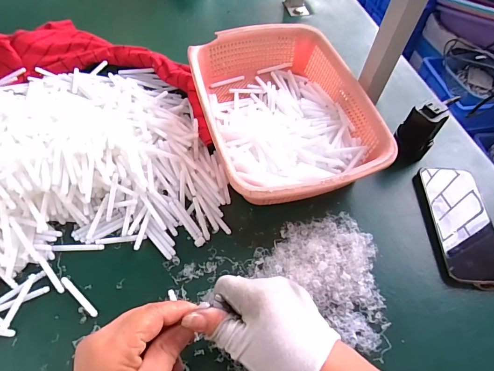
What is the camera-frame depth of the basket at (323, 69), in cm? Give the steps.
Edge pixels: (255, 25), (323, 193)
Actual size across the view: about 26.0 cm
Size in pixels = sqrt((323 - 255)^2 + (193 - 25)^2) = 181 px
Focal length: about 340 px
Depth = focal length * actual size / size in pixels = 340 * 26.0 / 181 = 48.8 cm
